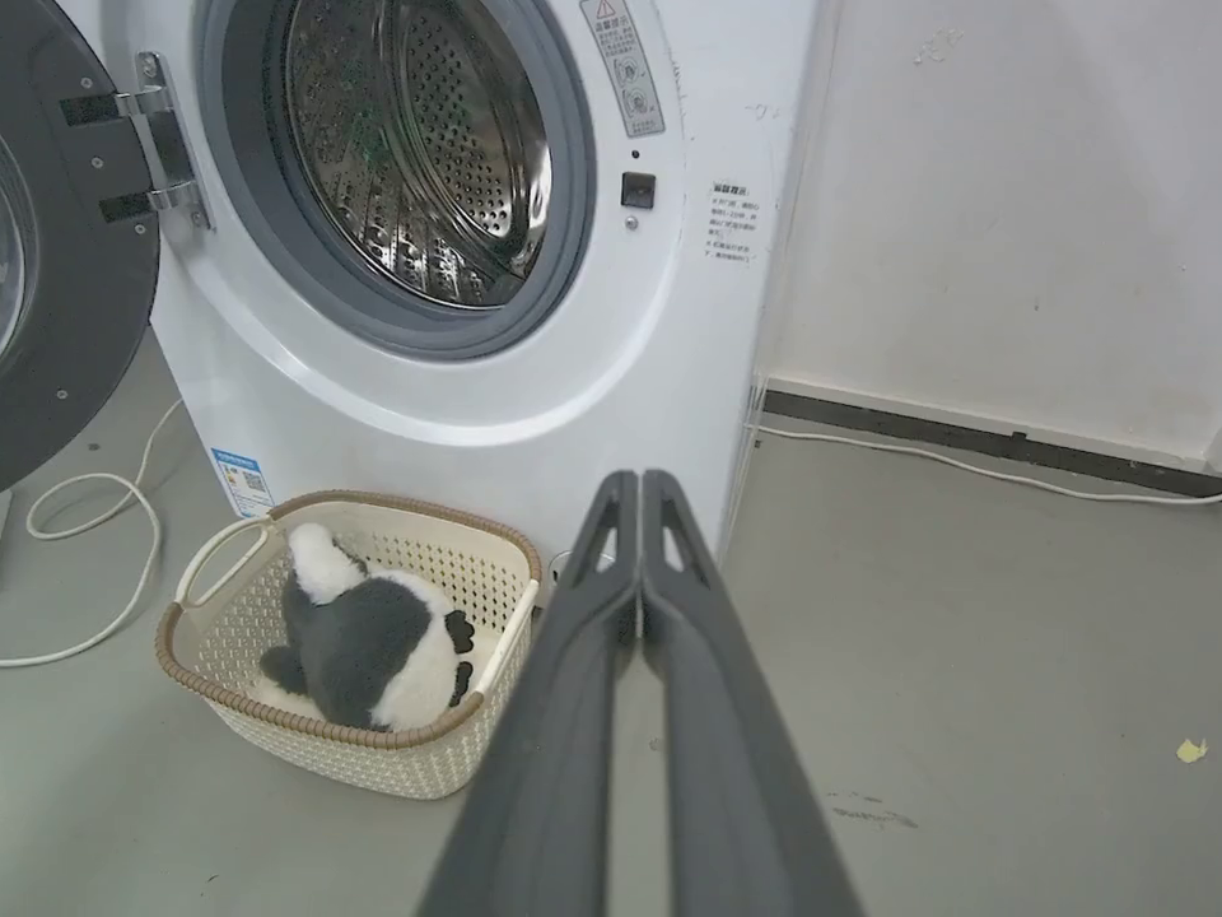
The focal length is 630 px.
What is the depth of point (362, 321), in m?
0.561
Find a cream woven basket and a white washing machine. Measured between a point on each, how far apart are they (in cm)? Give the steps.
Cream woven basket: pixel (466, 552), depth ~ 63.6 cm
White washing machine: pixel (471, 326), depth ~ 52.4 cm
Gap across the image ~ 20.9 cm
Depth gap = 63.6 - 52.4 = 11.2 cm
Total distance = sqrt(gap across the image**2 + depth gap**2) = sqrt(20.9**2 + 11.2**2) = 23.7 cm
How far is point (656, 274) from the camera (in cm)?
44.2
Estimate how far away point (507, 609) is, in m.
0.655
